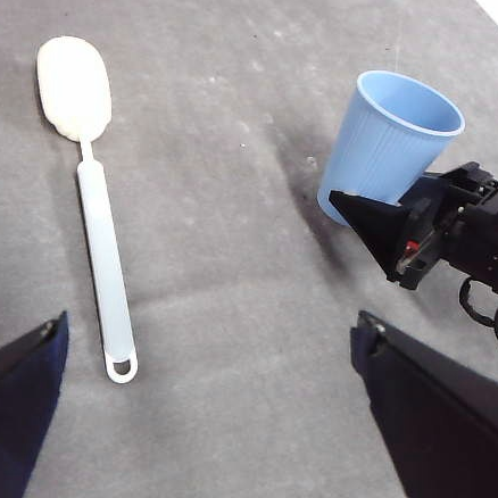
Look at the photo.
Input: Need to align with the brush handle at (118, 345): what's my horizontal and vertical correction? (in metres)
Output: Left 0.058 m / down 0.112 m.
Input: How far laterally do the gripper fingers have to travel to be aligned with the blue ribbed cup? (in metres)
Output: Right 0.123 m.
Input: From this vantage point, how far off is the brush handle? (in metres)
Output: 0.324 m.
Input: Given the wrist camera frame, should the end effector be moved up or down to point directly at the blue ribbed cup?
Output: Up.
